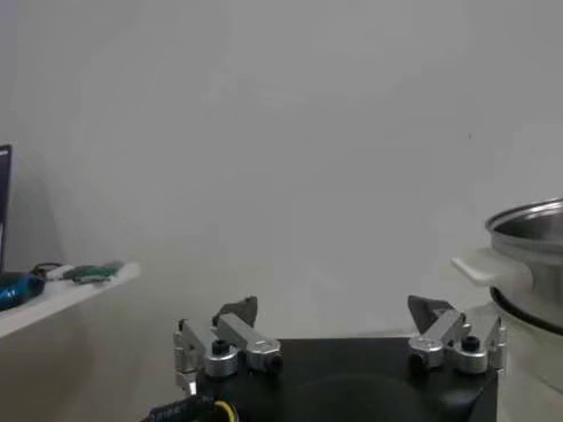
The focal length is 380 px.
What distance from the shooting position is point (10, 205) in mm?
797

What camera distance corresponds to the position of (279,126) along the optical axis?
26.20 inches

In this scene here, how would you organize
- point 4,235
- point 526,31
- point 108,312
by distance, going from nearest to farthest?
point 526,31 < point 4,235 < point 108,312

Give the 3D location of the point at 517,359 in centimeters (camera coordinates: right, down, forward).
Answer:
(21.5, 13.5, 32.2)

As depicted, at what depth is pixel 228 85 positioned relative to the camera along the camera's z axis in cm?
67.5

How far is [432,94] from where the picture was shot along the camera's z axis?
606 millimetres

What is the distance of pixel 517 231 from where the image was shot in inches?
16.23

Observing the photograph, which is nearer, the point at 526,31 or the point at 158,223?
the point at 526,31

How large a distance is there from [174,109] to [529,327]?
634 mm

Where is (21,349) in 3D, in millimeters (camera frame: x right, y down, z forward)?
(-543, 290, 831)

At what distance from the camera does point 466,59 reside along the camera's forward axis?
0.590 meters

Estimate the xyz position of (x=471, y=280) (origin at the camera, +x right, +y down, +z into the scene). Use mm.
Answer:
(164, 60, 310)

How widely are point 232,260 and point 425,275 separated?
35.4cm

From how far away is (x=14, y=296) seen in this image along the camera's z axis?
0.477 meters

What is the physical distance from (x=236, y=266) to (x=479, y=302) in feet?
1.454

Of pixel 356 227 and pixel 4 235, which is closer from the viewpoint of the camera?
pixel 356 227

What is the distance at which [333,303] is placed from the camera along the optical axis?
0.687m

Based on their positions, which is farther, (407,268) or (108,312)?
(108,312)

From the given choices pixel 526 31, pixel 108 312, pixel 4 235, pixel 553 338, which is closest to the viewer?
pixel 553 338

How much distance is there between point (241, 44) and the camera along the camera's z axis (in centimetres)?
66.2

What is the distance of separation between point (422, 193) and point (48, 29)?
742 mm

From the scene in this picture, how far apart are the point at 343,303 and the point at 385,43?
1.500 ft

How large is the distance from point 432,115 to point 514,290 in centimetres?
38.9
